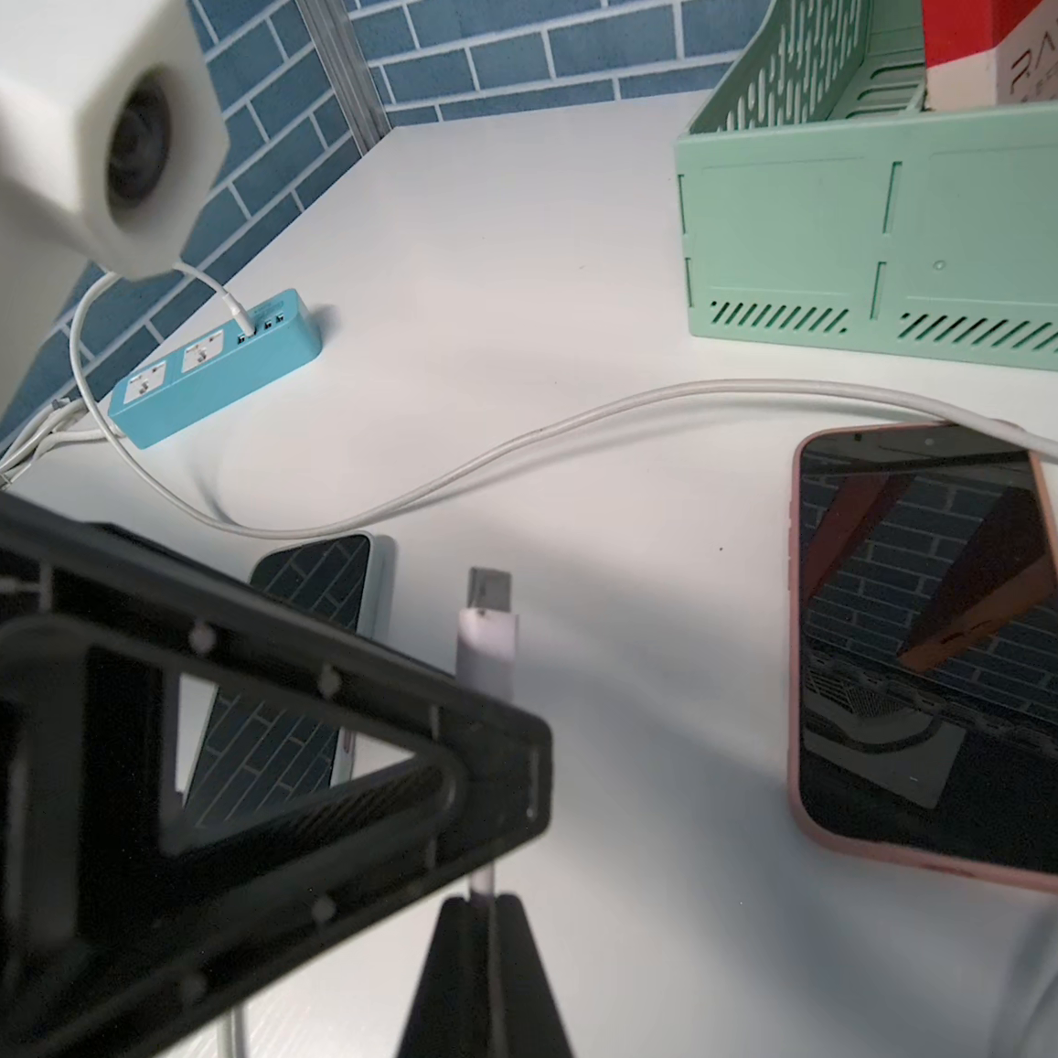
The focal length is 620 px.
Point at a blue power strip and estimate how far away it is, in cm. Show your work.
Location: (179, 386)
Endpoints: (114, 422), (309, 319)
Span in pixels = √((309 - 114)² + (422 - 319)²) = 221 px
Physical span ≈ 16.0 cm
Distance from the camera = focal length · physical span / span in pixels = 620 · 16.0 / 221 = 44.9 cm
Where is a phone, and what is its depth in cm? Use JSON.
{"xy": [947, 752], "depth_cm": 17.7}
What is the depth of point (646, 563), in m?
0.253
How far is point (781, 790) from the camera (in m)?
0.192
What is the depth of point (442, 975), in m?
0.076
